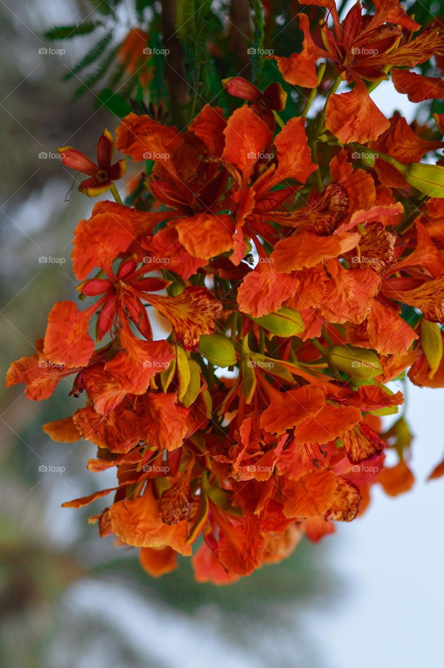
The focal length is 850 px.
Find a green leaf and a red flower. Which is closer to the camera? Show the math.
Green leaf: pixel (71, 30), depth ≈ 52.3 cm
Red flower: pixel (93, 169), depth ≈ 42.7 cm
Depths: 42.7 < 52.3
Closer: red flower
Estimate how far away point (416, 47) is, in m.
0.431
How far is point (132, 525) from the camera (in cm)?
47.1
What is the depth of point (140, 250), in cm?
40.4
